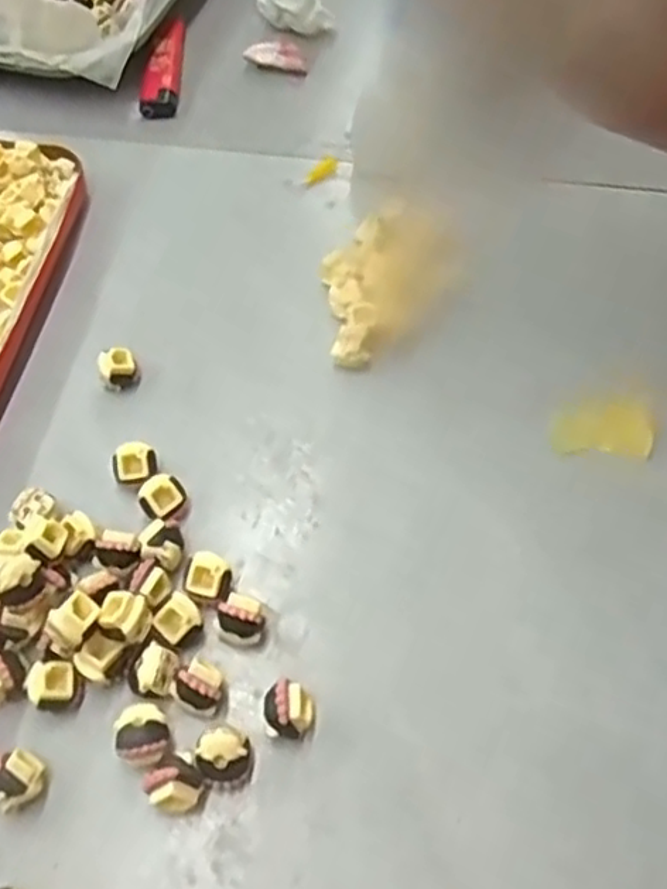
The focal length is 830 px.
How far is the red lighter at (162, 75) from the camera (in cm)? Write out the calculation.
Edges: (171, 20), (160, 119)
Real size ≈ 5.5 cm
Apparent size = √((171 − 160)² + (119 − 20)²) = 100 px
Depth = focal length × real size ÷ apparent size = 830 × 5.5 ÷ 100 = 45.6 cm
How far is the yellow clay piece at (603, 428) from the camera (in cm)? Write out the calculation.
Edges: (552, 426), (655, 434)
Real size ≈ 3.9 cm
Apparent size = √((655 − 552)² + (434 − 426)²) = 103 px
Depth = focal length × real size ÷ apparent size = 830 × 3.9 ÷ 103 = 31.4 cm
